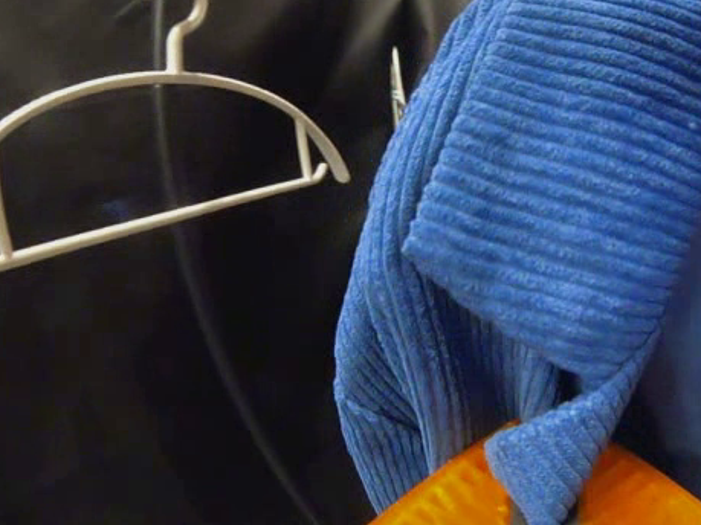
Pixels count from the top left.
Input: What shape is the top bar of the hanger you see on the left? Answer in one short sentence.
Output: It is a curved arch.
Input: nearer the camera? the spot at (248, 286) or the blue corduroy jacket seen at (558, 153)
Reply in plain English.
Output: Closer: the blue corduroy jacket seen at (558, 153)
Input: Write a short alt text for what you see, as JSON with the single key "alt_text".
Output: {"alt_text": "A pale hanger against a dark background, beside a ribbed cloth item with something orange below it."}
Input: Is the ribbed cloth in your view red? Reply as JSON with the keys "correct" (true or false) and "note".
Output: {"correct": false, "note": "The ribbed cloth is blue, not red."}
